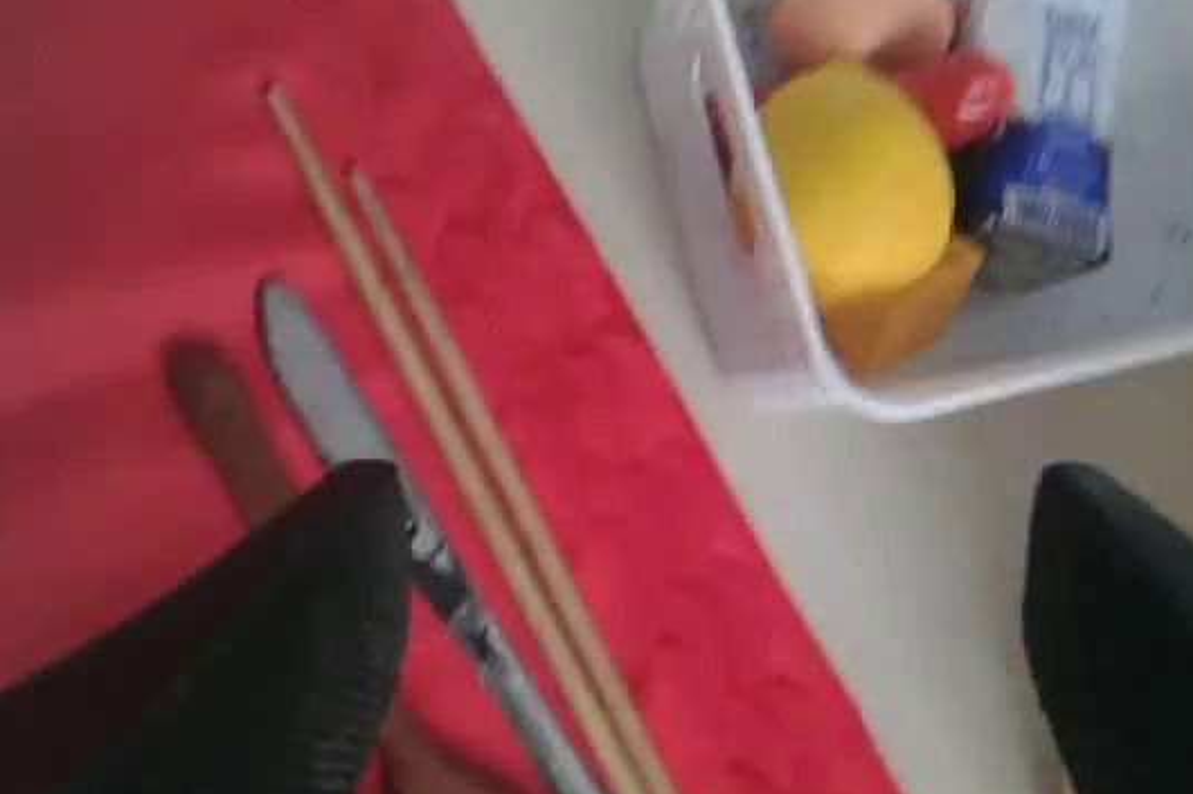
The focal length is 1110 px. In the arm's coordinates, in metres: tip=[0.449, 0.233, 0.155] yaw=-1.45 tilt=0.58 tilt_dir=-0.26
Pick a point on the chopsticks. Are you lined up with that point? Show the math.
Chopsticks: pixel (437, 392)
Spot straight below the gripper: (544, 481)
Gap right in the image ≈ -0.027 m
Gap up in the image ≈ 0.022 m
Image right, in the arm's axes = (cos(yaw), sin(yaw)) = (cos(-1.45), sin(-1.45)) = (0.121, -0.993)
Image up, in the arm's axes = (-sin(yaw), cos(yaw)) = (0.993, 0.121)
Move = gap right · image right + gap up · image up = -0.027 · (0.121, -0.993) + 0.022 · (0.993, 0.121) = (0.019, 0.029) m
Goal = tip + move = (0.449, 0.233) + (0.019, 0.029) = (0.468, 0.262) m
Length of the move = √(0.019² + 0.029²) = 0.035 m
Lined up (within 0.02 m)? 0.035 ≥ 0.02, so no
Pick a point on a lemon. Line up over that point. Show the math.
Lemon: pixel (854, 178)
Spot straight below the gripper: (544, 481)
Gap right in the image ≈ 0.062 m
Gap up in the image ≈ 0.072 m
Image right, in the arm's axes = (cos(yaw), sin(yaw)) = (cos(-1.45), sin(-1.45)) = (0.121, -0.993)
Image up, in the arm's axes = (-sin(yaw), cos(yaw)) = (0.993, 0.121)
Move = gap right · image right + gap up · image up = 0.062 · (0.121, -0.993) + 0.072 · (0.993, 0.121) = (0.079, -0.053) m
Goal = tip + move = (0.449, 0.233) + (0.079, -0.053) = (0.528, 0.180) m
Length of the move = √(0.079² + (-0.053)²) = 0.095 m
Lined up to begin with (within 0.02 m)? 0.095 ≥ 0.02, so no
